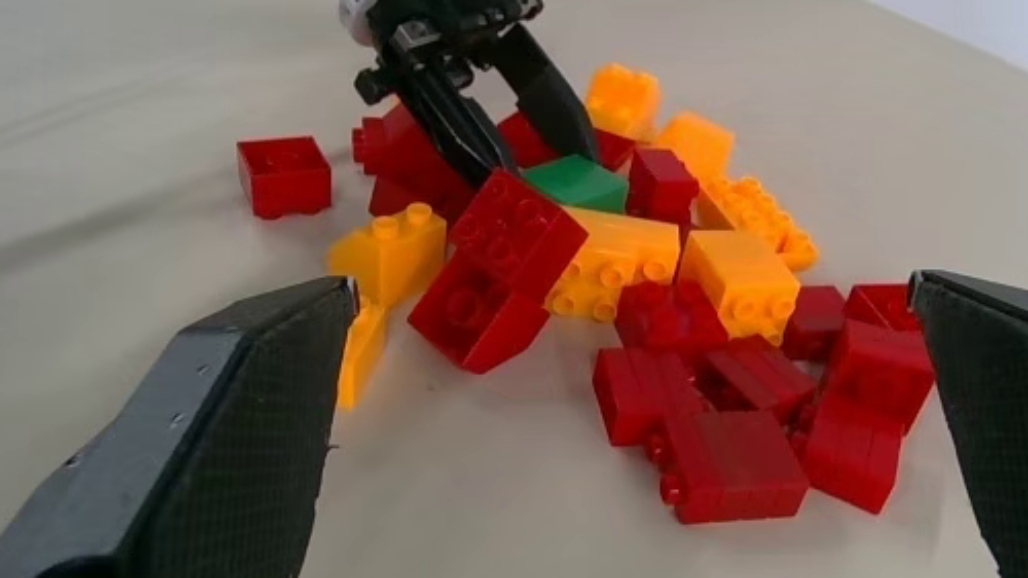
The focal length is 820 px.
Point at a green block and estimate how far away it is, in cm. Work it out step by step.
Location: (572, 182)
Opposite edges: (525, 172), (626, 189)
Span in pixels = sqrt((626 - 525)^2 + (189 - 172)^2) = 102 px
True span ≈ 4.2 cm
Depth = focal length * true span / span in pixels = 820 * 4.2 / 102 = 33.8 cm
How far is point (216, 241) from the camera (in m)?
0.31
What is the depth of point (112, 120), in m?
0.37
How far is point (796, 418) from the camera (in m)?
0.27
